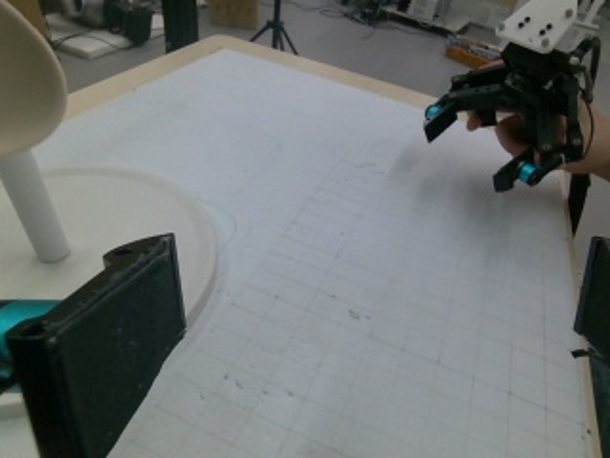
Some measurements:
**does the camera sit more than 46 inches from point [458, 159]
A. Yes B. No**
B

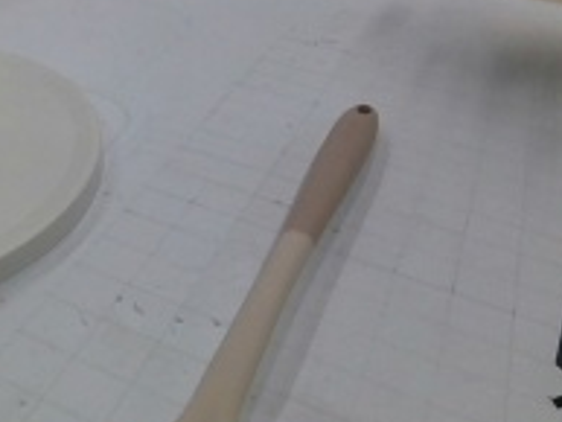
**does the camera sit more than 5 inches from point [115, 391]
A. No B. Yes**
B

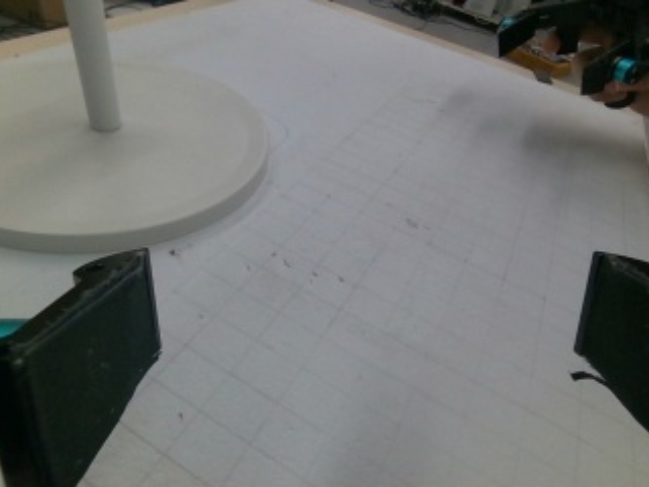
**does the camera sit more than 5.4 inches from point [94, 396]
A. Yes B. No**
B

